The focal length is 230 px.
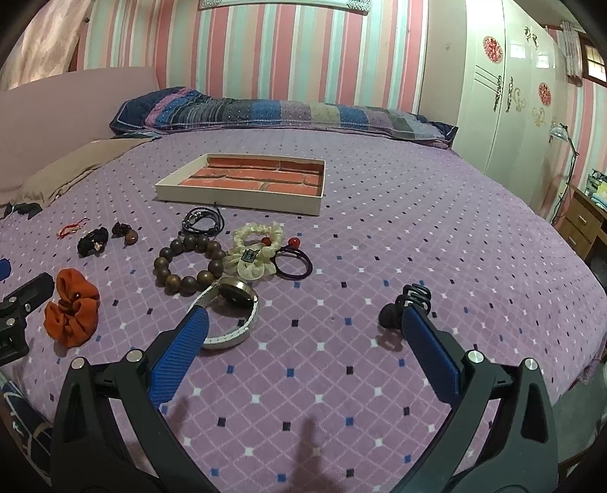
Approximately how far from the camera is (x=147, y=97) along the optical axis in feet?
3.724

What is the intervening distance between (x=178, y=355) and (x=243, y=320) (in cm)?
15.2

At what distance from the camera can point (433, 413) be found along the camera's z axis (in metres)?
0.150

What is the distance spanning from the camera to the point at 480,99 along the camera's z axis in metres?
1.044

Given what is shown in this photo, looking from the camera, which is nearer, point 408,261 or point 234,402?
point 234,402

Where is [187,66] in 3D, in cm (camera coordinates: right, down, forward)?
(-96.1, -146.0, 137.1)

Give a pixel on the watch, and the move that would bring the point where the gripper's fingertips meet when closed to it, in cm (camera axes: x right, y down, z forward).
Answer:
(231, 317), offset (-7.4, 4.1, 9.5)

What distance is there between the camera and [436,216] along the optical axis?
0.452m

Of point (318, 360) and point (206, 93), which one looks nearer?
point (318, 360)

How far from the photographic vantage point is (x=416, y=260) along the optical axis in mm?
316

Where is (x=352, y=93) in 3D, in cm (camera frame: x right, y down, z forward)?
(40.0, -120.9, 160.8)

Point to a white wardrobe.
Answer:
[508,109]

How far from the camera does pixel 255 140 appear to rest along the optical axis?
0.878 metres

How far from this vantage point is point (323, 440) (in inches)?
5.50

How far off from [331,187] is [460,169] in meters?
0.790

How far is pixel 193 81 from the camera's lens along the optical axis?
1463 mm

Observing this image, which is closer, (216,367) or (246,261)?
(216,367)

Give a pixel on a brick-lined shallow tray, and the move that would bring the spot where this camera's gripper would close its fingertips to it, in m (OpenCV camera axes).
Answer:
(243, 197), offset (-0.106, -0.114, 0.271)

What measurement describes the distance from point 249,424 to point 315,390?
66mm

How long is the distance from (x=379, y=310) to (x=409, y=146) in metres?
1.148
